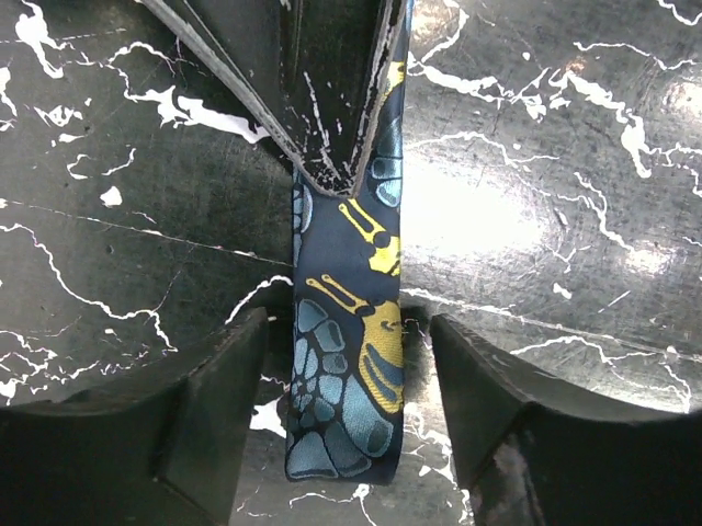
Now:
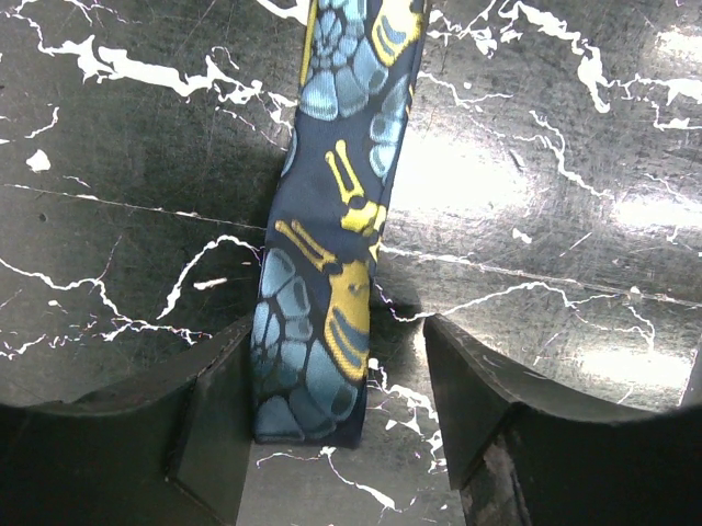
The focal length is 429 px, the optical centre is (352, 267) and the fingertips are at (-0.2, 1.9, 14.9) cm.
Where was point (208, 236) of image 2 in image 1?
[262, 275]
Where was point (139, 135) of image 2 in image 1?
[207, 177]
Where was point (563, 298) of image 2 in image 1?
[600, 354]
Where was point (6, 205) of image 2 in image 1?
[77, 236]
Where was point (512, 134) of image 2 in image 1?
[557, 193]
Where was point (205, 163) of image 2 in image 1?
[266, 206]
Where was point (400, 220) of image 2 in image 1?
[446, 270]
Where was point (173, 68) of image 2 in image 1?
[244, 118]
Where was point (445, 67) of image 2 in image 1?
[497, 129]
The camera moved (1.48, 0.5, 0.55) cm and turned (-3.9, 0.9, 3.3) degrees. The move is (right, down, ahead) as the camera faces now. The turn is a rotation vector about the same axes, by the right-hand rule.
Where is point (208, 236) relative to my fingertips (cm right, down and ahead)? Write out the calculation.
Same point in image 1: (262, 275)
Lens distortion: small
With the camera's turn undone = (262, 275) rotated by (3.9, -0.9, -3.3) degrees = (255, 251)
Shift in x = 255 - 208 = 47 px
Pixels from centre = 255 - 352 = -97 px
Depth = (focal length × move right - pixels from centre × move ahead) / shift = (429 × 1.48 - (-97) × 0.55) / 47 = (634.92 - (-53.35)) / 47 = 688.27 / 47 = 14.6 cm
Right of the camera = (x - centre x) × depth / focal length = (208 - 352) × 14.6 / 429 = -4.9 cm
Down from the camera = (y - centre y) × depth / focal length = (236 - 267) × 14.6 / 429 = -1.1 cm
From the fingertips = (right, down, depth) - fingertips = (-4.9, -1.1, 14.6) - (-0.2, 1.9, 14.9) = (-4.7, -3.0, -0.3) cm
Would closing now pinch that exact spot? no
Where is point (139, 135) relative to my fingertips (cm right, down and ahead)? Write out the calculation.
Same point in image 1: (207, 177)
Lens distortion: small
With the camera's turn undone = (207, 177) rotated by (3.9, -0.9, -3.3) degrees = (191, 154)
Shift in x = 191 - 139 = 52 px
Pixels from centre = 191 - 352 = -161 px
Depth = (focal length × move right - pixels from centre × move ahead) / shift = (429 × 1.48 - (-161) × 0.55) / 52 = (634.92 - (-88.55)) / 52 = 723.47 / 52 = 13.9 cm
Right of the camera = (x - centre x) × depth / focal length = (139 - 352) × 13.9 / 429 = -6.9 cm
Down from the camera = (y - centre y) × depth / focal length = (135 - 267) × 13.9 / 429 = -4.3 cm
From the fingertips = (right, down, depth) - fingertips = (-6.9, -4.3, 13.9) - (-0.2, 1.9, 14.9) = (-6.7, -6.2, -1.0) cm
Would closing now pinch that exact spot? no
